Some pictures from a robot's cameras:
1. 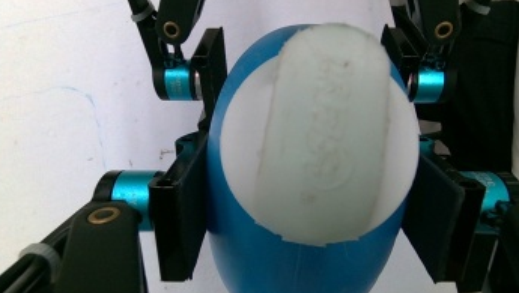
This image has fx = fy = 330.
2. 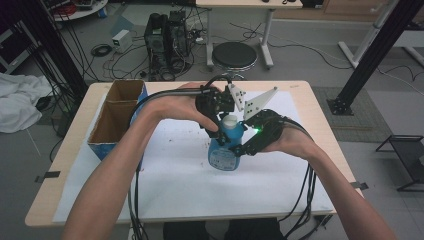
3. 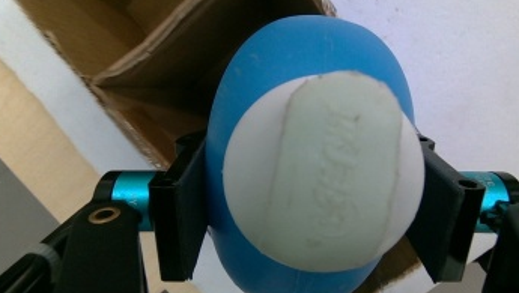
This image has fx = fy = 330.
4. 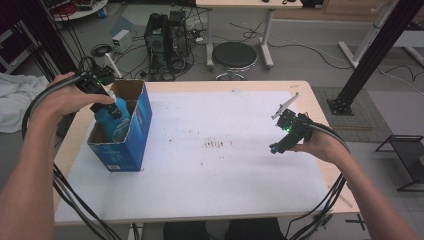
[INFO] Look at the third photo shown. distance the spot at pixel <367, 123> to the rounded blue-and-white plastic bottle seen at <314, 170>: 0.5 inches
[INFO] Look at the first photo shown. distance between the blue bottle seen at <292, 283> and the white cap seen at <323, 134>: 1.8 inches
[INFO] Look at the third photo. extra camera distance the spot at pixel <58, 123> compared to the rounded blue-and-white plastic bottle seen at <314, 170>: 10.1 inches
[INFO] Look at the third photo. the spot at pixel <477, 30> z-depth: 10.9 inches
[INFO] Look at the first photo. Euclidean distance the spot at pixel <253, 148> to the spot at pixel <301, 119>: 0.5 inches
